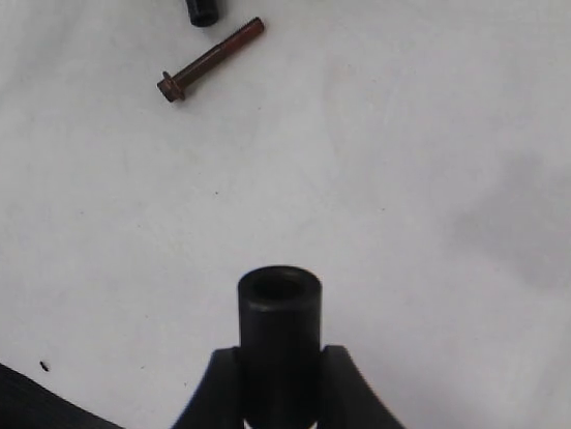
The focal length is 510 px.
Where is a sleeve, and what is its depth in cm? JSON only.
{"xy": [279, 312], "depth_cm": 9.9}
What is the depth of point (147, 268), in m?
0.316
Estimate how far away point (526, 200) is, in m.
0.266
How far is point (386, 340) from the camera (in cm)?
28.3
